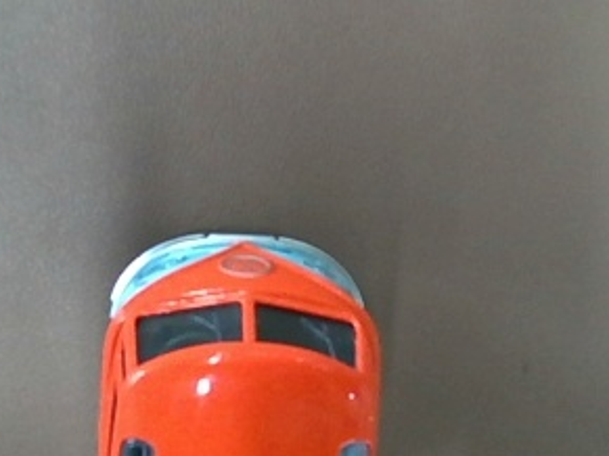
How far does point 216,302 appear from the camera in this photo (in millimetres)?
131

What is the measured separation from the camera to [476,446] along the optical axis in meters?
0.183

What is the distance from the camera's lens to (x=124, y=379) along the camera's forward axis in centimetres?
12.5

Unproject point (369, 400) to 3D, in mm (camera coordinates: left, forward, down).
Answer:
(-10, 132, 28)

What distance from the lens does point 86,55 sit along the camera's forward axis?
16.0 cm

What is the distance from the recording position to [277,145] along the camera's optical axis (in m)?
0.168

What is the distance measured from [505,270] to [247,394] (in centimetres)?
8.0

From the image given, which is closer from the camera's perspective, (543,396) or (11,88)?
(11,88)

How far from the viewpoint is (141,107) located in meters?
0.163

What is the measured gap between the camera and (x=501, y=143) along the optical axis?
0.576 ft

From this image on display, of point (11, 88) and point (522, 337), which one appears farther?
point (522, 337)

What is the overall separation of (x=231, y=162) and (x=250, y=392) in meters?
0.060

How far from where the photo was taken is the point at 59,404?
0.546 feet

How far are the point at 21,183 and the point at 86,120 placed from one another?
0.71 inches

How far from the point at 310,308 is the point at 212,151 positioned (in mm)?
48

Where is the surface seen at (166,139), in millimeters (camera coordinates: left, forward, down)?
(28, 164, -18)

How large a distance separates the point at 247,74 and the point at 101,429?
0.076 meters

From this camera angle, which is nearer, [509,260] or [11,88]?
[11,88]

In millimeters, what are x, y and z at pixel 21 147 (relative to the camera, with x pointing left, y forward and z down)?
(56, 159, -16)

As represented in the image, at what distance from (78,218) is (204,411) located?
0.060m

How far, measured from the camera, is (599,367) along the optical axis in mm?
186
